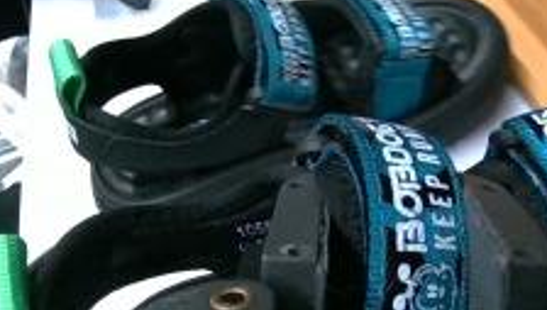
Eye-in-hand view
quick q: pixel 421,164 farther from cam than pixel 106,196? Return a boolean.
False
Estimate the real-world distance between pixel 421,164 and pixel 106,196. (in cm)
17.0
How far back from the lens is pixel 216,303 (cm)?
6.7
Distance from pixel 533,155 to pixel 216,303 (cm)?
8.2
